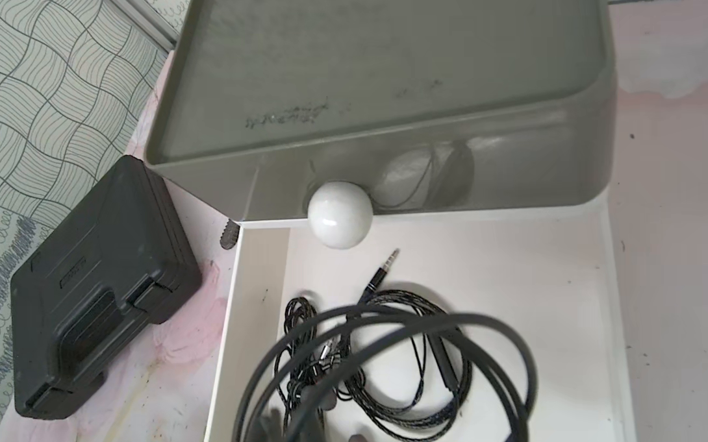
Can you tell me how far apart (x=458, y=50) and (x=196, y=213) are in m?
0.400

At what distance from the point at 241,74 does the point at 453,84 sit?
108 mm

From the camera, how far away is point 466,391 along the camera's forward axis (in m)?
0.248

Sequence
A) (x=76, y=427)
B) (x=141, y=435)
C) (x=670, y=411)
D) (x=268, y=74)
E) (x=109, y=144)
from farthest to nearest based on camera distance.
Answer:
(x=109, y=144)
(x=76, y=427)
(x=141, y=435)
(x=670, y=411)
(x=268, y=74)

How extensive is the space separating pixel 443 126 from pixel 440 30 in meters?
0.046

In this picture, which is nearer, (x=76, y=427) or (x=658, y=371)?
(x=658, y=371)

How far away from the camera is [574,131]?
0.483ft

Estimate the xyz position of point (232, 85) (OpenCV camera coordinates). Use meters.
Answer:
(-0.063, -0.065, 0.213)

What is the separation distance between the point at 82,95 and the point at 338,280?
1.715 feet

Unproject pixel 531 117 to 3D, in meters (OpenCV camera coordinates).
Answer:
(0.052, -0.030, 0.141)

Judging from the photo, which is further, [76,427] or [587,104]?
[76,427]

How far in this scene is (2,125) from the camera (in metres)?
0.493

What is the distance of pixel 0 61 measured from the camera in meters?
0.479

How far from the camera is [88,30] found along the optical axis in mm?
571

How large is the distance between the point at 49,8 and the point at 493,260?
0.625 metres

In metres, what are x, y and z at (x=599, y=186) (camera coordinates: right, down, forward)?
(0.092, -0.013, 0.186)

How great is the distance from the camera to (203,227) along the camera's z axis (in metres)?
0.481

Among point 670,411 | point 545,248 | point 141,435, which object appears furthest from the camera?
point 141,435

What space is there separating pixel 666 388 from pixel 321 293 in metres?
0.201

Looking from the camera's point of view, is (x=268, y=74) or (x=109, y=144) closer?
(x=268, y=74)

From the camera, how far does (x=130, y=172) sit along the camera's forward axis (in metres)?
0.470

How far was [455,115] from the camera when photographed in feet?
0.509

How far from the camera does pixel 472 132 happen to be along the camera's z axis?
150 millimetres
